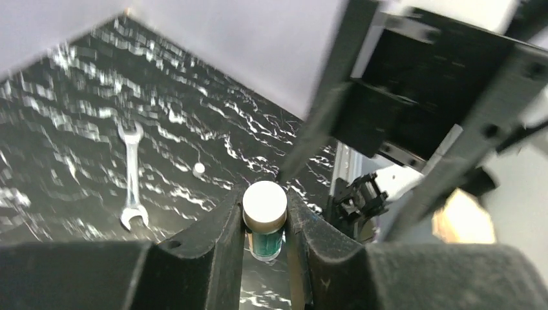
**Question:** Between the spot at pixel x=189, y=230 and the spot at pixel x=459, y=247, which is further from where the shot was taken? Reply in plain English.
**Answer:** The spot at pixel x=189, y=230 is the more distant one.

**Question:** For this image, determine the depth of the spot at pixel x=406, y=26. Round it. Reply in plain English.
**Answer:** Estimated at 17 cm.

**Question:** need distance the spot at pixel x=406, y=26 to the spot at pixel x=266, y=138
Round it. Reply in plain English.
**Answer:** approx 57 cm

